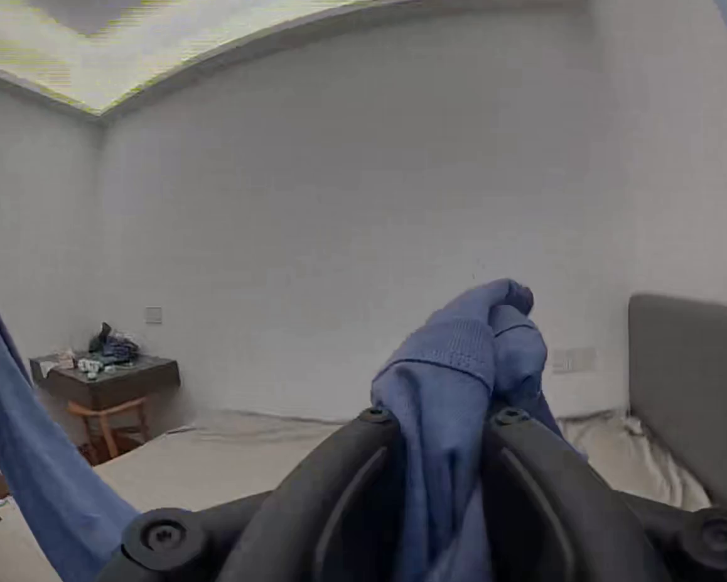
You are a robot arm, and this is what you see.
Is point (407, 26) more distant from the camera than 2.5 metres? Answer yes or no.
No

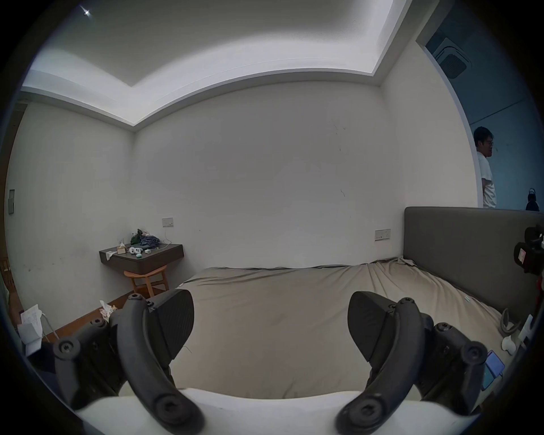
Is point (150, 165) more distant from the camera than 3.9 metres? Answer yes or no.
No

